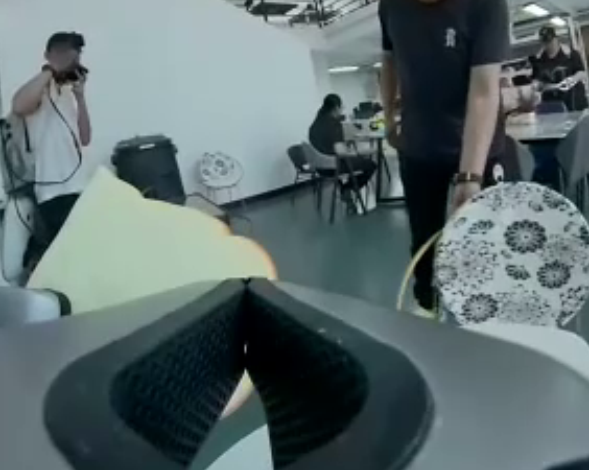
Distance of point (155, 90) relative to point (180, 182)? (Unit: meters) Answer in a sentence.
Point (180, 182) and point (155, 90) sit about 1.09 m from each other.
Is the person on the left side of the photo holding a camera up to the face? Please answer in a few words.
Yes, the person is.
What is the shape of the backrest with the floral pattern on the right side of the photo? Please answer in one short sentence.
The backrest is round.
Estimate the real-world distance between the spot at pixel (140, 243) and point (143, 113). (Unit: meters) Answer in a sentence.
The spot at pixel (140, 243) and point (143, 113) sit about 3.44 m from each other.
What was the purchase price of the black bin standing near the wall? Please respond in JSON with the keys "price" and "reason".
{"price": null, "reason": "The purchase price cannot be determined from the photo."}
